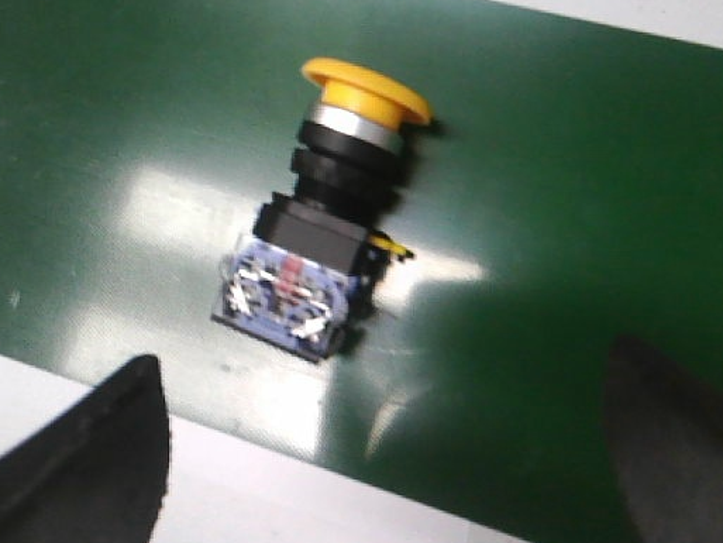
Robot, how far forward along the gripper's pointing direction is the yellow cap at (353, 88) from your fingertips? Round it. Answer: ~8 cm
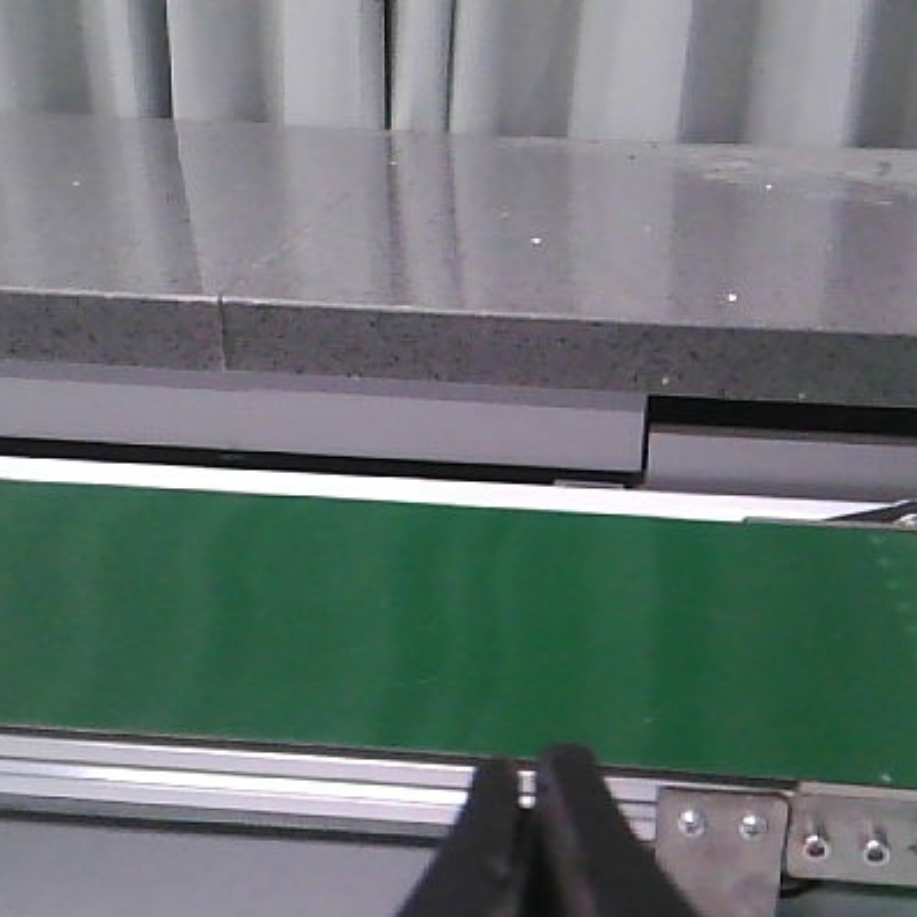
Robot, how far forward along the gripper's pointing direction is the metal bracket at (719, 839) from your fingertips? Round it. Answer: ~15 cm
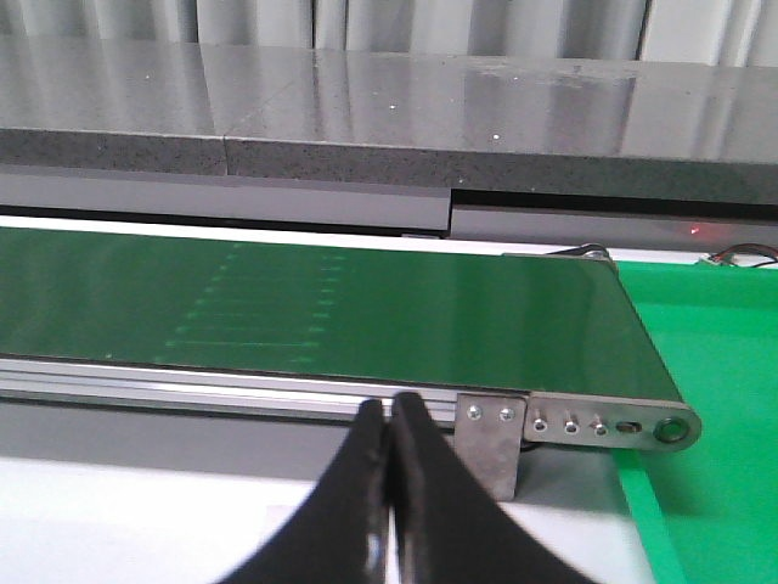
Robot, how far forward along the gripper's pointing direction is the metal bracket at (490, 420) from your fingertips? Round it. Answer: ~15 cm
